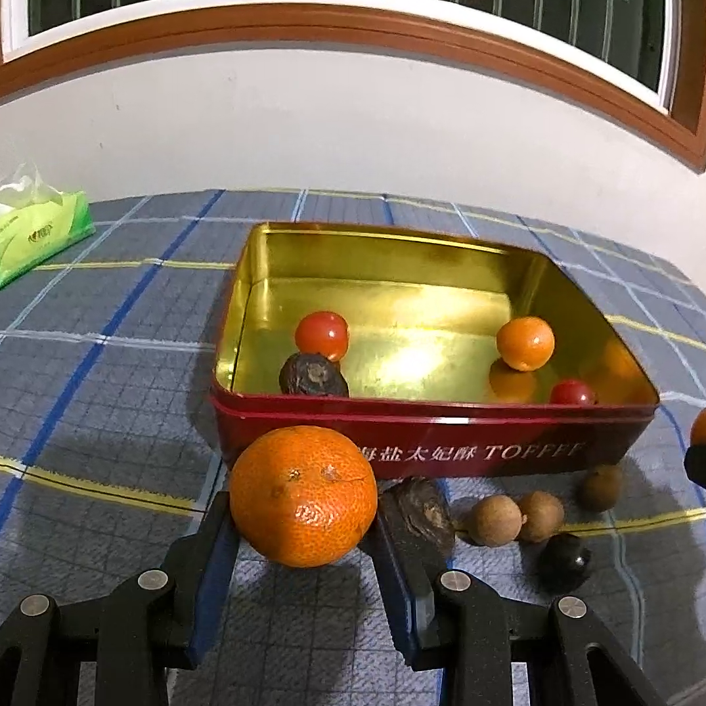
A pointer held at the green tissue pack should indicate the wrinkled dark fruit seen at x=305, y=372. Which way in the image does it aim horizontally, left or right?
right
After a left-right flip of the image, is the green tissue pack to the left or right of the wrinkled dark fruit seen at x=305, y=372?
right
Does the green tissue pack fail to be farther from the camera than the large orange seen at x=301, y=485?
no
